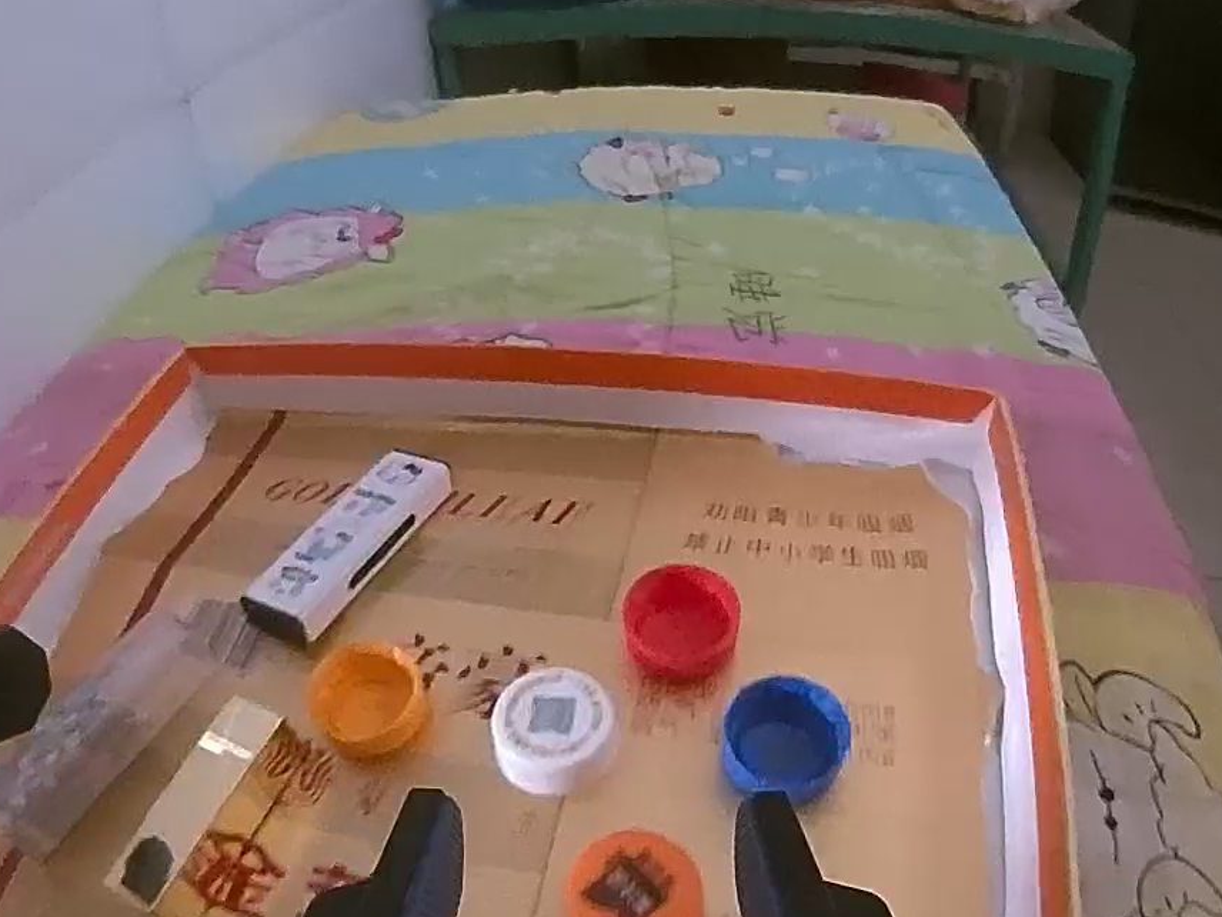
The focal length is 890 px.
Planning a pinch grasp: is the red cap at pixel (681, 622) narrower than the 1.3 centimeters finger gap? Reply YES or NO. NO
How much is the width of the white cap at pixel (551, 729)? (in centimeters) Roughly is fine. 3 centimeters
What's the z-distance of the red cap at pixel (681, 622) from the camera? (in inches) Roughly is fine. 9 inches
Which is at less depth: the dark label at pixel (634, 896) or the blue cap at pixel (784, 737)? the dark label
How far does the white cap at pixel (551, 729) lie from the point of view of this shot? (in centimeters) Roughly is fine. 20 centimeters
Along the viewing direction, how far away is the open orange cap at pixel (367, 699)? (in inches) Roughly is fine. 9 inches
